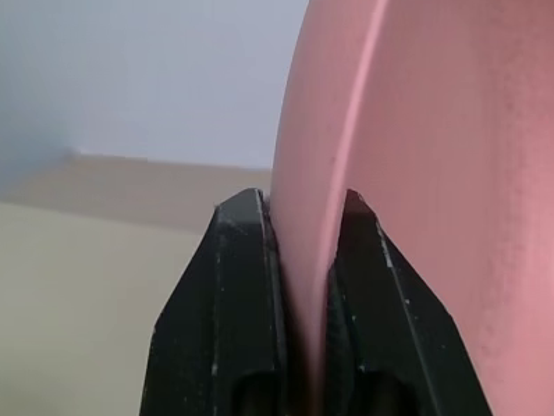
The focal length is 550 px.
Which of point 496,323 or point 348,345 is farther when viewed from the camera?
point 496,323

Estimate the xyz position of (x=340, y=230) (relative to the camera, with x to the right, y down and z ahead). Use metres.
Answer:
(0.008, 0.003, 0.073)

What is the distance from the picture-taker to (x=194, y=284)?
0.223 feet

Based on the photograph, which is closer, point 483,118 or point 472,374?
point 472,374

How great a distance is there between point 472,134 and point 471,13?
0.128ft

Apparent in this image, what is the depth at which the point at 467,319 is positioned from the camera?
7.65 inches

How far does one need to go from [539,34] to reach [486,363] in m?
0.112

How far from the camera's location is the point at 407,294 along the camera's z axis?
6.7 cm

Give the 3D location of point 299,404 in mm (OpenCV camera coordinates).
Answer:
(3, 24, 70)

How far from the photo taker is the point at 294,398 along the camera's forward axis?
2.78 inches

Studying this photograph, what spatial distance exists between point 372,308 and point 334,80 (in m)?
0.027

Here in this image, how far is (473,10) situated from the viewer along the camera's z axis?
0.164m

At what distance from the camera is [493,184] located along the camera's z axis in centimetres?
20.1

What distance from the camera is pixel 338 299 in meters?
0.065

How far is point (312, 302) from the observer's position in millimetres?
68

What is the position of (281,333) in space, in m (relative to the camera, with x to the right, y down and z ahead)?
(0.000, 0.014, 0.063)

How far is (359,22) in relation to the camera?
0.066 metres

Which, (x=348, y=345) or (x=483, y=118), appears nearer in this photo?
(x=348, y=345)

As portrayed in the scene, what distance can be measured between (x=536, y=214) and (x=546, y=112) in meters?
0.038

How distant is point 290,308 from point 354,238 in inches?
0.48

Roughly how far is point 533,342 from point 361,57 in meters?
0.175
